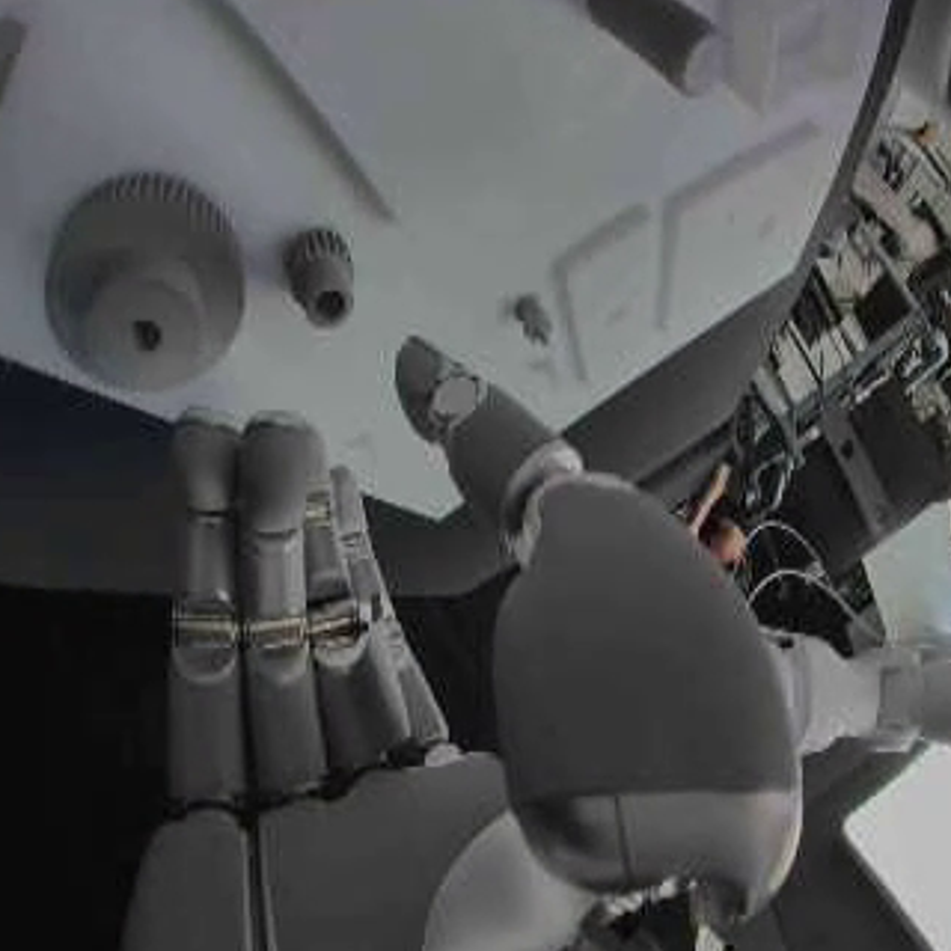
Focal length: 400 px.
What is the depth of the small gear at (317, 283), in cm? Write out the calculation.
Real size ≈ 2.5 cm
Edge pixels: (317, 230), (317, 325)
Apparent size = 325 - 230 = 95 px
Distance from the camera = focal length * real size / apparent size = 400 * 2.5 / 95 = 10.5 cm
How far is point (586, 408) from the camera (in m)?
0.318
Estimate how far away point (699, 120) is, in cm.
11.3
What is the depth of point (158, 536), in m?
0.198
